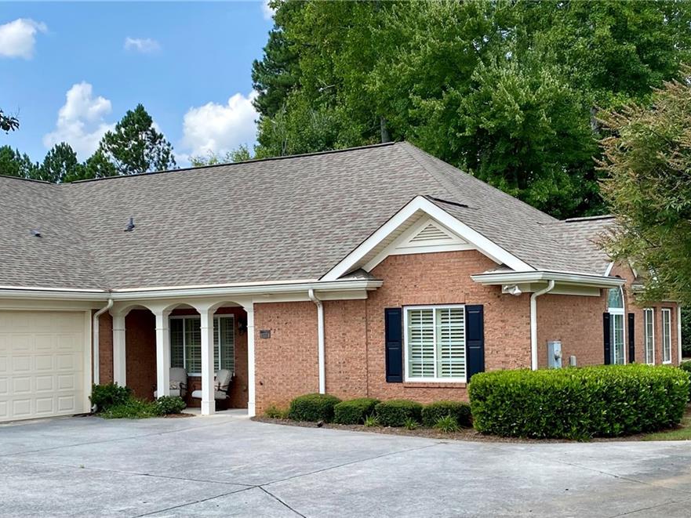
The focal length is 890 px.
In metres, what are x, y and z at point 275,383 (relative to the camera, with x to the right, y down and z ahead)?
(-1.52, 2.71, 19.44)

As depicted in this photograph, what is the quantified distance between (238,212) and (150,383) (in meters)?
4.88

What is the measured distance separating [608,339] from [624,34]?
19107 mm

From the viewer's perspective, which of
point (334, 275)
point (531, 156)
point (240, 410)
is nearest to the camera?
point (334, 275)

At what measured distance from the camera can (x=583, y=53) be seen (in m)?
34.4

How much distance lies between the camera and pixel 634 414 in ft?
51.1

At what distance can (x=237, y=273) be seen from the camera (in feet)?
65.9

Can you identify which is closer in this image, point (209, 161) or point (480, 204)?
point (480, 204)

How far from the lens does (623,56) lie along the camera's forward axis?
3435 cm

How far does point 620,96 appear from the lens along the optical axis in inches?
1299

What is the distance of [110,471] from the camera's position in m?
12.7

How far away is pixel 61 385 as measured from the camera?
2058 centimetres

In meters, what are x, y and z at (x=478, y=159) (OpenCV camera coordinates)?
(5.12, -3.85, 34.40)

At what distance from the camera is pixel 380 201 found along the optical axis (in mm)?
20862

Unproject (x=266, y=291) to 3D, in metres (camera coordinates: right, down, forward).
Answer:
(-1.69, 0.68, 19.05)

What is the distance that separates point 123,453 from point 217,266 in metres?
6.97

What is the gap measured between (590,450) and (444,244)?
5.51 metres

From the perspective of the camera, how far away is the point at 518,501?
10.0m

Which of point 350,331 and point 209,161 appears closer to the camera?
point 350,331

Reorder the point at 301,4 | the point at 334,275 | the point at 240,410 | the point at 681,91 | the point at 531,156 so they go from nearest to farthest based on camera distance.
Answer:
the point at 681,91
the point at 334,275
the point at 240,410
the point at 531,156
the point at 301,4

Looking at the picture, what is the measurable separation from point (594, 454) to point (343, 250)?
310 inches

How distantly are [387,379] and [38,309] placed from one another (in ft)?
26.0

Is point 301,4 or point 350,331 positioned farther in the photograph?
point 301,4
